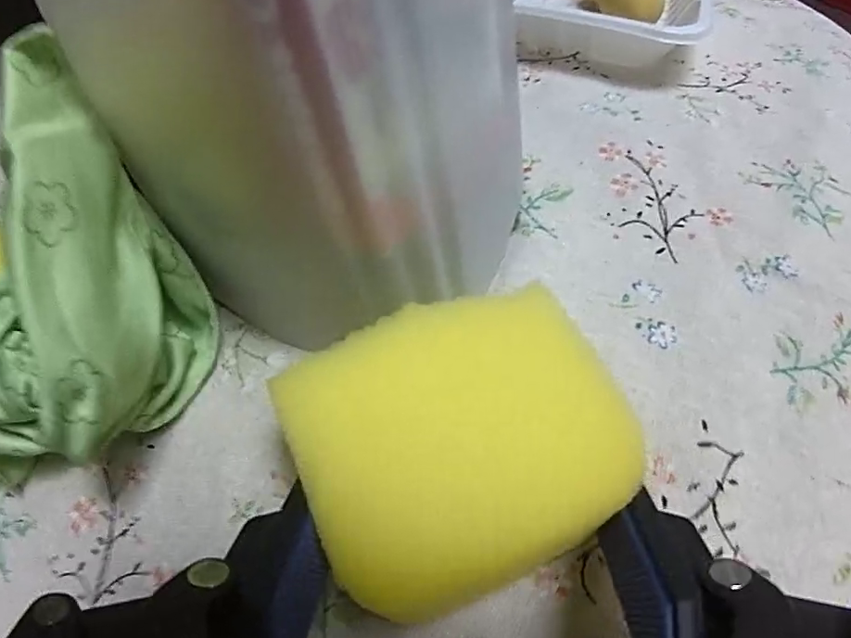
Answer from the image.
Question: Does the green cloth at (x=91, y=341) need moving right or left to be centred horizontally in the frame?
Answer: right

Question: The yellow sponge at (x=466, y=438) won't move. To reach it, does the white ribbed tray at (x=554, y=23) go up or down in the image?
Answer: down

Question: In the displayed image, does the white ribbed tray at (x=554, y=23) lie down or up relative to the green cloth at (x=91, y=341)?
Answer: up

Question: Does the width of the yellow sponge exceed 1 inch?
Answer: yes

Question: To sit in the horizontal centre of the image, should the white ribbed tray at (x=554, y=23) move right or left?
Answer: left

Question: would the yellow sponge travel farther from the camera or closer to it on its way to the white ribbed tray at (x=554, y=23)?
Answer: farther

